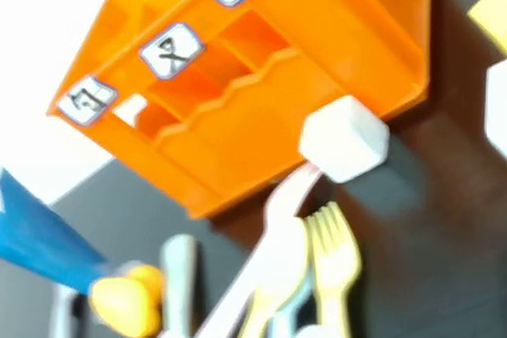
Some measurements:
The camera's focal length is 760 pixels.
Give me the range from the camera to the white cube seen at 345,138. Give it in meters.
I'd say 0.420m.
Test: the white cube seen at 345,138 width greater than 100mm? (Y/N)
N
